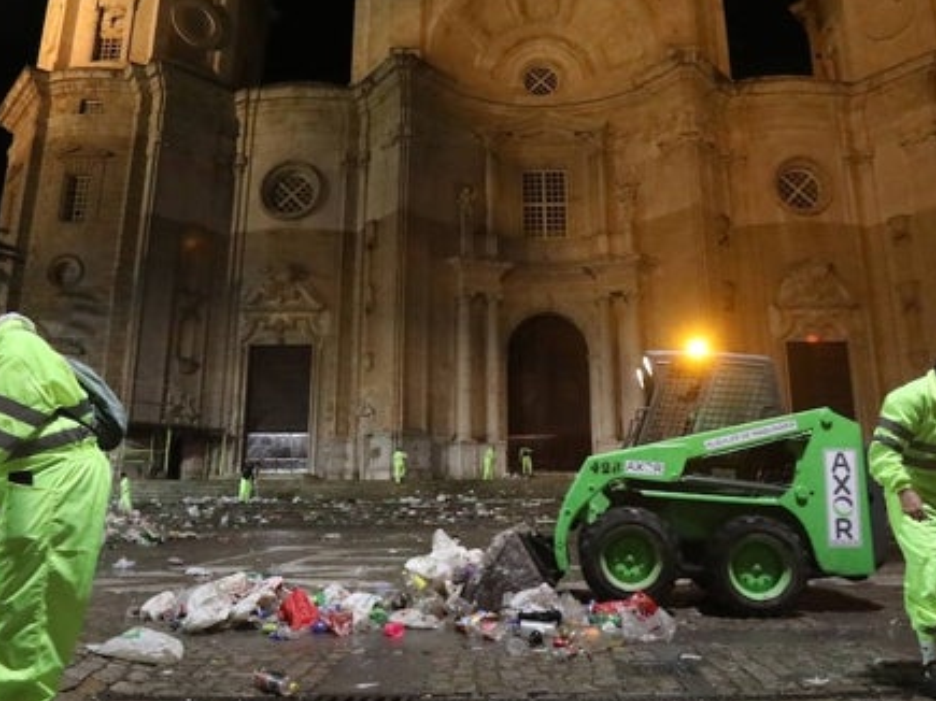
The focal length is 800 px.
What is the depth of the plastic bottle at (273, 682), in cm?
429.3
